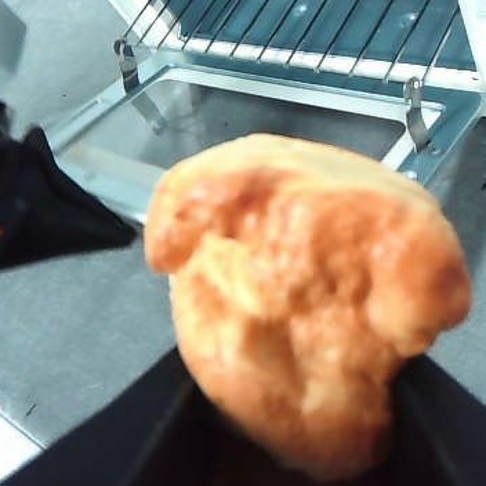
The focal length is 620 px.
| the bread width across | 4 centimeters |
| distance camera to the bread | 8 centimeters |
